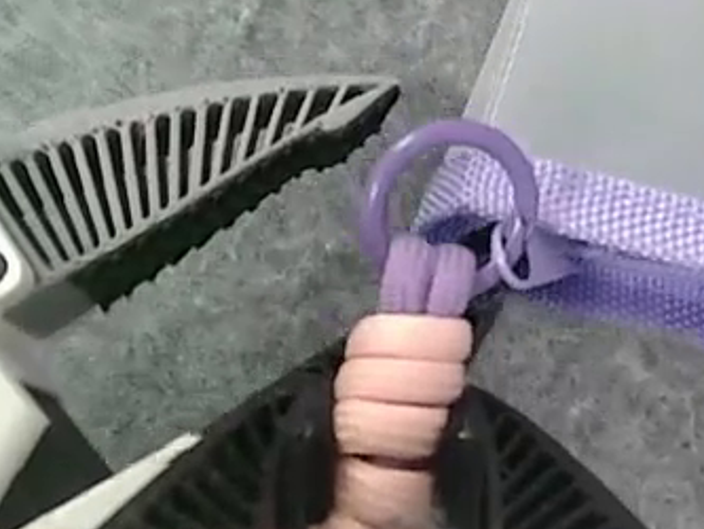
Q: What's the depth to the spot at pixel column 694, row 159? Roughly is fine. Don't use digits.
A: Twenty-four centimetres
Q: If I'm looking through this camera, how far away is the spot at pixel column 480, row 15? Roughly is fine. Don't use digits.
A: Twenty-five centimetres
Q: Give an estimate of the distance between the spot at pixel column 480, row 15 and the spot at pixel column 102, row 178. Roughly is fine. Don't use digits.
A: Fourteen centimetres
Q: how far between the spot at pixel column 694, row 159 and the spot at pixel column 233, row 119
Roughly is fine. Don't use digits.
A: Fourteen centimetres
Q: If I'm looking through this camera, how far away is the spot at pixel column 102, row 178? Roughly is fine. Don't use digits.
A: Fourteen centimetres
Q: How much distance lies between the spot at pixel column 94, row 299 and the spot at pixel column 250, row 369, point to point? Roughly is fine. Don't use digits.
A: Twelve centimetres
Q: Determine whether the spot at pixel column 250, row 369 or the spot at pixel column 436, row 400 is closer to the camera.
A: The spot at pixel column 436, row 400
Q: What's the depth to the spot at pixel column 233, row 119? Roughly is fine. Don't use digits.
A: Fourteen centimetres
